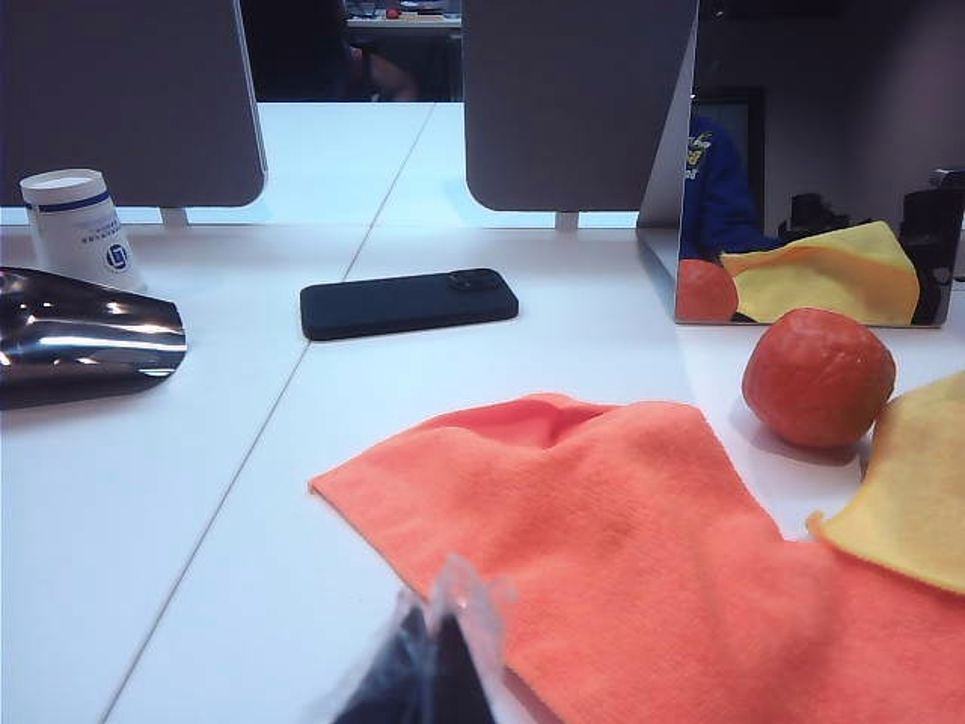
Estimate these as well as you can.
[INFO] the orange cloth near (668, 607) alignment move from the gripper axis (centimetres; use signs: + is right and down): [6.7, 10.7]
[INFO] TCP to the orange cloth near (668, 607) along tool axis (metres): 0.101
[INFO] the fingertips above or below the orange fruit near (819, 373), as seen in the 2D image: below
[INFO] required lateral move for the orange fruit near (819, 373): right
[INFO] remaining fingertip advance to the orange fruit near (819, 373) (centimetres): 23.0
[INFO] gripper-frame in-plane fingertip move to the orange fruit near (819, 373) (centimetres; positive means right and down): [16.6, 8.8]
